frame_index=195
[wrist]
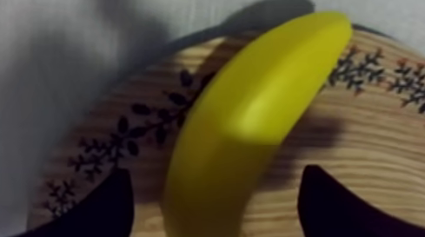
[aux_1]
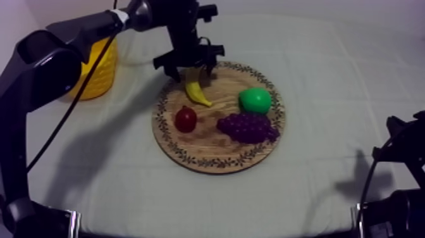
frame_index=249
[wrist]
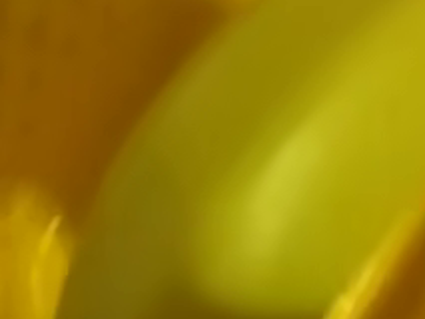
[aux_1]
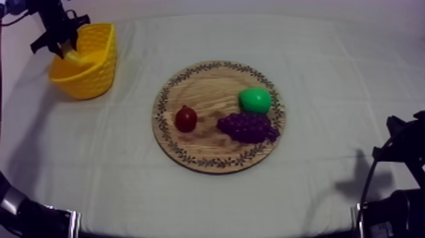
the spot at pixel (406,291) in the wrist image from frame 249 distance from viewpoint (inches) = 10.2
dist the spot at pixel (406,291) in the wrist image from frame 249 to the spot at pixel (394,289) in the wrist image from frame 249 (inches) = 0.2
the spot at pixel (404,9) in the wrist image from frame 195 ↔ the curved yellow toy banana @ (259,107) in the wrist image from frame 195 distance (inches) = 4.5
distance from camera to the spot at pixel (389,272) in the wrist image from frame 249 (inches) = 10.3
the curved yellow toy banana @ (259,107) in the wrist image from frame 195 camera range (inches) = 4.5
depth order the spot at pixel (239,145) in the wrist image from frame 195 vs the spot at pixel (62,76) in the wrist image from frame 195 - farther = spot at pixel (62,76) in the wrist image from frame 195
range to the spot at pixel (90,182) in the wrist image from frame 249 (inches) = 10.0
